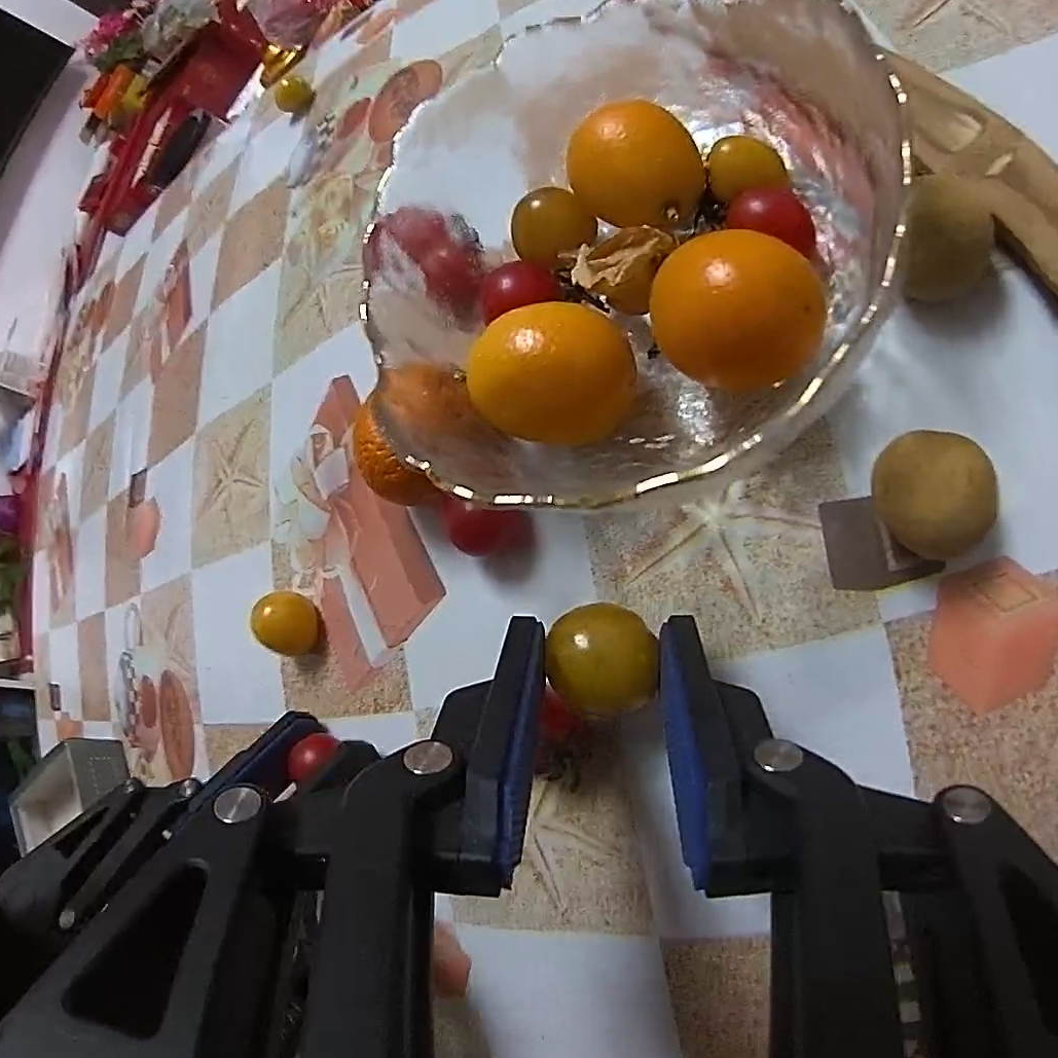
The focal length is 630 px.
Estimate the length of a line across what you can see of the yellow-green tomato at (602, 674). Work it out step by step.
Physical size: about 2.4 cm
Edge pixels: (602, 603), (602, 720)
Apparent size = 720 - 603 = 117 px
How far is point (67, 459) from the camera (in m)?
0.36
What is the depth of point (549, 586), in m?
0.15
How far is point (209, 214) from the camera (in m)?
0.31
